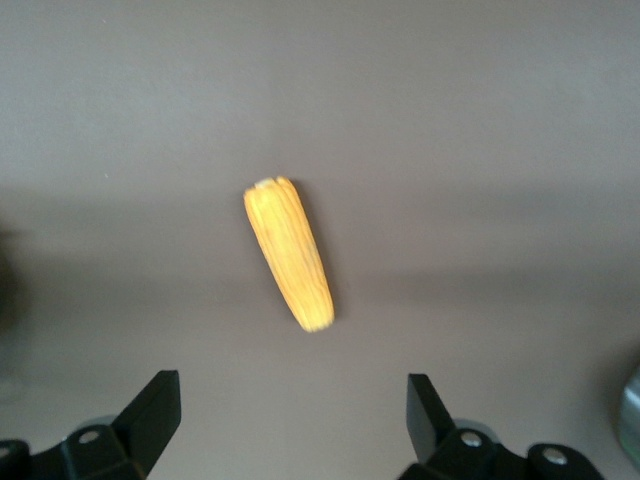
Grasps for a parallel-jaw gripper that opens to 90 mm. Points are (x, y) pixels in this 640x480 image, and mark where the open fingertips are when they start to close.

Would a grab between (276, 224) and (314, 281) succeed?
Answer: No

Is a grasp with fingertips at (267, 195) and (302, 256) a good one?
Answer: No

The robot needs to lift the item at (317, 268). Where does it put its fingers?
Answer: [[264, 263], [328, 242]]

